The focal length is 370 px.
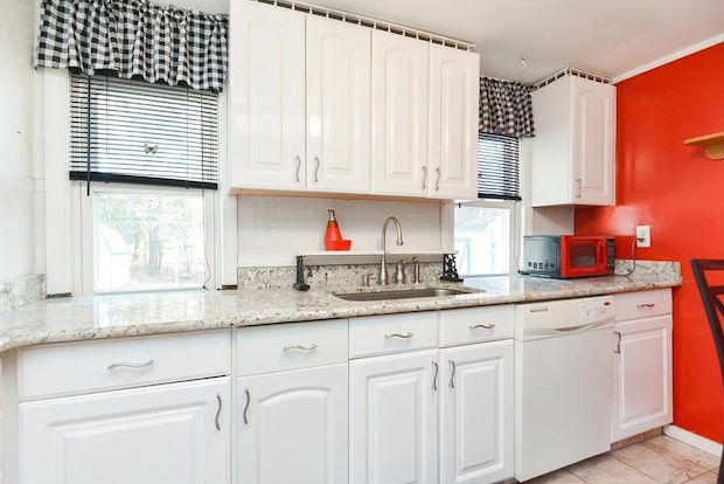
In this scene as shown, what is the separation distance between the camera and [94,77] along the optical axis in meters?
1.65

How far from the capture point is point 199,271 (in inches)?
73.2

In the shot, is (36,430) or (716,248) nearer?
(36,430)

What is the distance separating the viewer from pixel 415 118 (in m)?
1.83

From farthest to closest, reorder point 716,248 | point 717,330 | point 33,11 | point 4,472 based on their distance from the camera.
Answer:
point 716,248 → point 33,11 → point 717,330 → point 4,472

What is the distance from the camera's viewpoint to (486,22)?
182cm

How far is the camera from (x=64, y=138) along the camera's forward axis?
1597 mm

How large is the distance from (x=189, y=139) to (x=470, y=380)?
172cm

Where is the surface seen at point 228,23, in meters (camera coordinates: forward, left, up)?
(1.80, 0.65, 1.06)

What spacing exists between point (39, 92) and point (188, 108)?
1.86 feet

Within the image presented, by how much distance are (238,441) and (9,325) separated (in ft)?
2.51

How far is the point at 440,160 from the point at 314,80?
2.41 ft

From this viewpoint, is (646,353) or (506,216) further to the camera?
(506,216)

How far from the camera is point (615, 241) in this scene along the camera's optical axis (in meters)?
2.47

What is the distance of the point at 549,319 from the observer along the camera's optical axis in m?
1.68

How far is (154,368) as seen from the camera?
44.4 inches

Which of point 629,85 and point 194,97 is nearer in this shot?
point 194,97

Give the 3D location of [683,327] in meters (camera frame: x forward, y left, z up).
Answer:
(2.11, -1.87, -0.50)

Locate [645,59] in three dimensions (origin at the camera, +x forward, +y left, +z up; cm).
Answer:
(222, -172, 111)

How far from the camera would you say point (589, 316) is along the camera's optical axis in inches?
70.6

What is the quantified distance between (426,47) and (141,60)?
1340 mm

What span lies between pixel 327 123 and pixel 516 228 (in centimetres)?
163

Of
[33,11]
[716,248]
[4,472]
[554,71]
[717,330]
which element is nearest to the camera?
[4,472]
